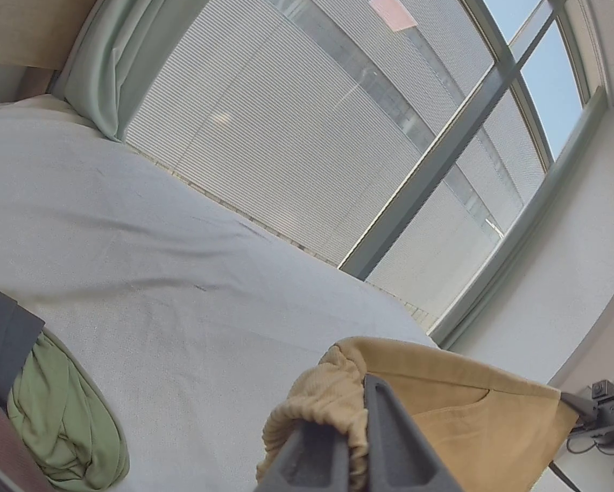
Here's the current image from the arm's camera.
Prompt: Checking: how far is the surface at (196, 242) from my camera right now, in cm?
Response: ~68.6 cm

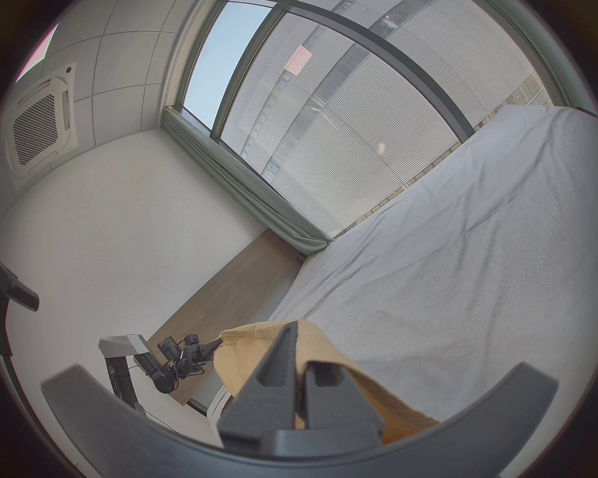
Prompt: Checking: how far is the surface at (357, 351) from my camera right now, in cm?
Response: ~33.5 cm

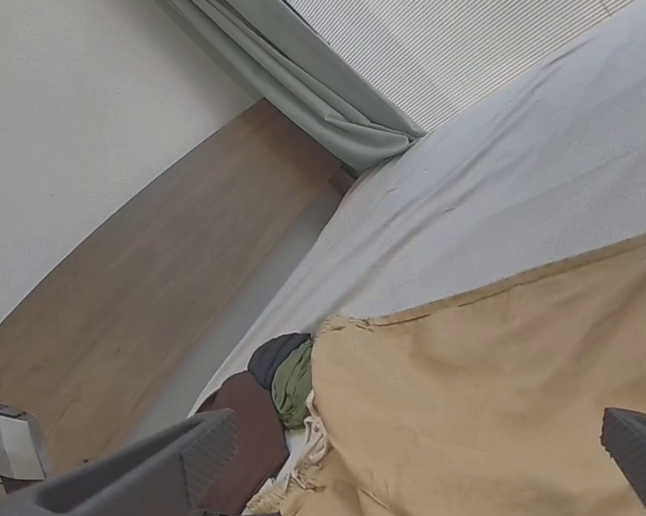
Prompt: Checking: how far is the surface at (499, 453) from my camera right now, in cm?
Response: ~23.3 cm

